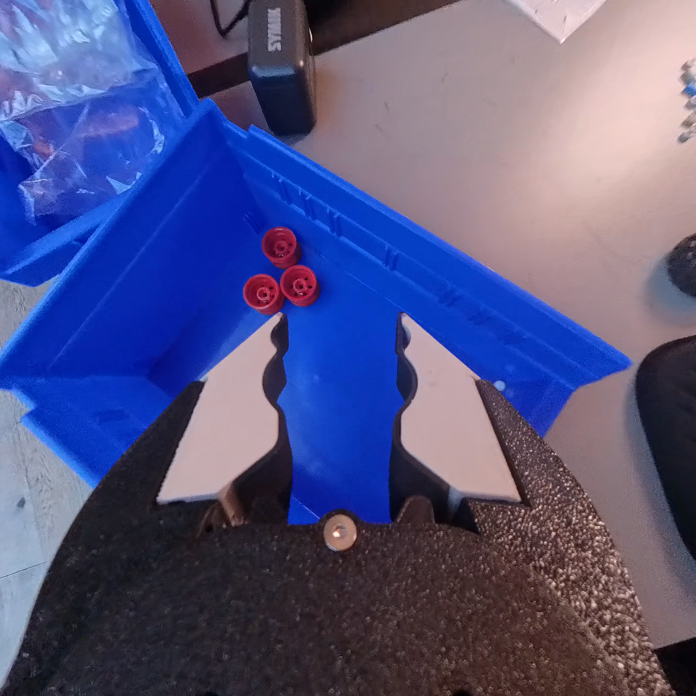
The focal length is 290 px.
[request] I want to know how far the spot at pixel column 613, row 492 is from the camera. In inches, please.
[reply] Approximately 9.0 in.
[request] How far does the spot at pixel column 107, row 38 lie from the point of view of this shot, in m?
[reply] I'd say 0.249 m.
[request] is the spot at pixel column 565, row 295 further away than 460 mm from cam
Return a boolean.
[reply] false
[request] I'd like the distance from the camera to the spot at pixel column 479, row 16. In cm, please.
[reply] 28.8 cm from the camera.
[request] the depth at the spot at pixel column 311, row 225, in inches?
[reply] The depth is 9.1 in.
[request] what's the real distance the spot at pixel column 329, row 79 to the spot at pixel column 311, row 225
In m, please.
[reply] 0.180 m or so.
